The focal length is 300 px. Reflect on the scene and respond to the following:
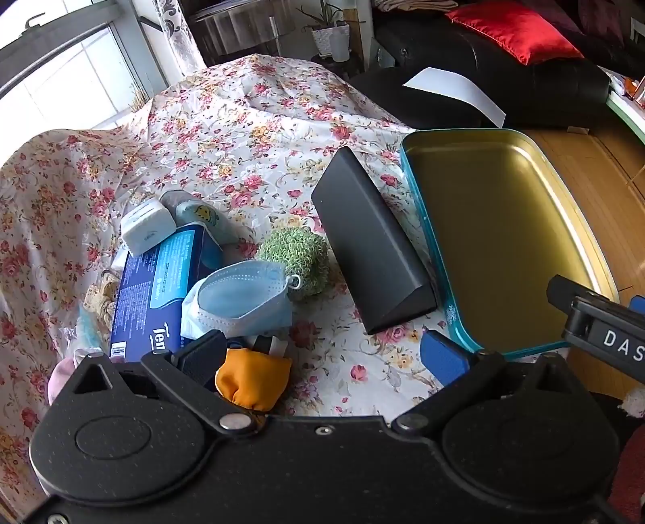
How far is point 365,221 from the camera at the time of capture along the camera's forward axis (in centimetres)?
23.3

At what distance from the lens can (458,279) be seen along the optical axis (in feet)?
0.867

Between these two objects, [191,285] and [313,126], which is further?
[313,126]

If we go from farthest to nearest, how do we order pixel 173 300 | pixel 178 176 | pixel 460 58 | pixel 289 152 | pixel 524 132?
pixel 524 132, pixel 460 58, pixel 178 176, pixel 289 152, pixel 173 300

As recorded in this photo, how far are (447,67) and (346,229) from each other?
784 millimetres

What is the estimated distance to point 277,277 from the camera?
20.5 cm

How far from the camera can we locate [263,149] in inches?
15.25

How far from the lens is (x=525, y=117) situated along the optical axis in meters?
0.824

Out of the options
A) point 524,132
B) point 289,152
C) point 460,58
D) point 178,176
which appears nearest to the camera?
point 289,152

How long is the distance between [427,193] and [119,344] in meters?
0.344

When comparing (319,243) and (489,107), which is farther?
(489,107)

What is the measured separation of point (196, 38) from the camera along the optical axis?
610 millimetres

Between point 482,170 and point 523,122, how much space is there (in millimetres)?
842

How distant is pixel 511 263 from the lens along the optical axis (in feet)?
0.870

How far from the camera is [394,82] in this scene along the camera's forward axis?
0.643m

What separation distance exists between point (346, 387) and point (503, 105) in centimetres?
102.7

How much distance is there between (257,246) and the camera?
11.76 inches

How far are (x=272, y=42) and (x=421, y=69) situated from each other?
17.19 inches

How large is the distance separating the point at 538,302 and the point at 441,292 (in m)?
0.112

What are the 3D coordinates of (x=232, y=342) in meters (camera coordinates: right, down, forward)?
(-0.063, 0.054, 0.195)

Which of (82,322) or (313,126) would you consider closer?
(82,322)

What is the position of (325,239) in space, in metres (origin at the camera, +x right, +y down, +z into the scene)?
(0.000, -0.023, 0.287)

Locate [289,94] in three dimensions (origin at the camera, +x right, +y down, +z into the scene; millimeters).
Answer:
(-63, -296, 469)
